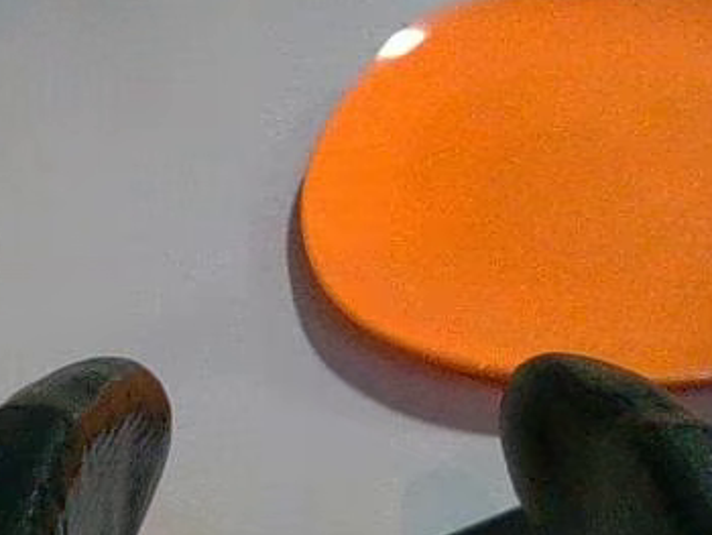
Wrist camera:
(1) What is the distance between the camera and the spot at pixel (x=373, y=57) in cm? Answer in a sentence.
Solution: Its depth is about 43.2 cm.
(2) Say the depth of the spot at pixel (x=263, y=407). Answer in cm. Answer in a sentence.
Solution: It's roughly 23.5 cm from the lens.
(3) Camera-to-spot at pixel (x=359, y=194) range in cm? Tell me briefly.
Solution: Somewhere near 31.1 cm.
(4) Distance from camera: which is greater, the spot at pixel (x=633, y=515) or the spot at pixel (x=418, y=194)? Tell me briefly.
Solution: The spot at pixel (x=418, y=194), by depth.
(5) Please give distance of the spot at pixel (x=373, y=57) from the spot at pixel (x=359, y=338). Answer in cm. Tell me briefly.
Solution: About 21.9 cm.
(6) If I drew a straight line from the spot at pixel (x=263, y=407) to the spot at pixel (x=633, y=515), how long would it be in cm? Tell me briefly.
Solution: roughly 16.9 cm
